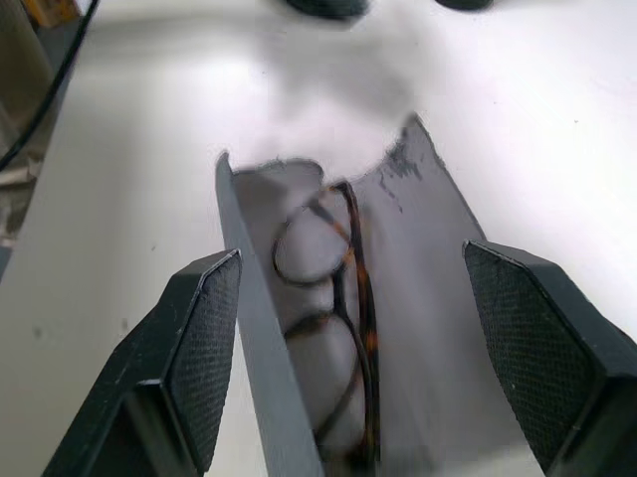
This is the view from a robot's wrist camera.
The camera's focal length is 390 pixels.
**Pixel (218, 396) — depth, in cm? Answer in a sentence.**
Pixel (218, 396) sits 7.7 cm from the camera.

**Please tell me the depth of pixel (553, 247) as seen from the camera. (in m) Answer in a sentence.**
Pixel (553, 247) sits 0.204 m from the camera.

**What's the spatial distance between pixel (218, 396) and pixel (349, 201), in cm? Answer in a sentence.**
Taking depth into account, pixel (218, 396) and pixel (349, 201) are 15.6 cm apart.

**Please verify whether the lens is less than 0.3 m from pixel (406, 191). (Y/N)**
Y

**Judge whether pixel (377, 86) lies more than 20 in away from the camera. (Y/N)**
N

